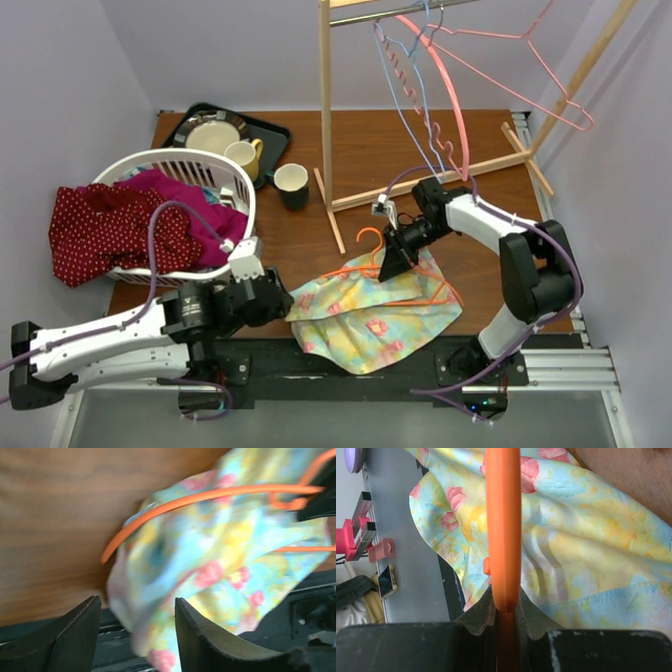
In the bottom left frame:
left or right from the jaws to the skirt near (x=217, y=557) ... Right.
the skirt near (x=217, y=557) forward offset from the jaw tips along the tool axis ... 88 mm.
